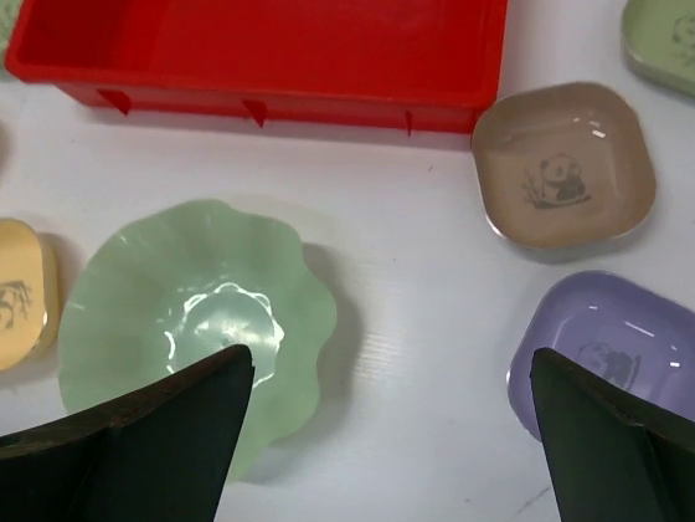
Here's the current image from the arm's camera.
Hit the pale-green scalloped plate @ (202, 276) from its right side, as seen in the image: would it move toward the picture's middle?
No
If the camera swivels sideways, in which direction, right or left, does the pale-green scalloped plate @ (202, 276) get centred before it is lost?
Left
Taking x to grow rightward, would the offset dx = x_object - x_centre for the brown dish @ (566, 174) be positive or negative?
Positive
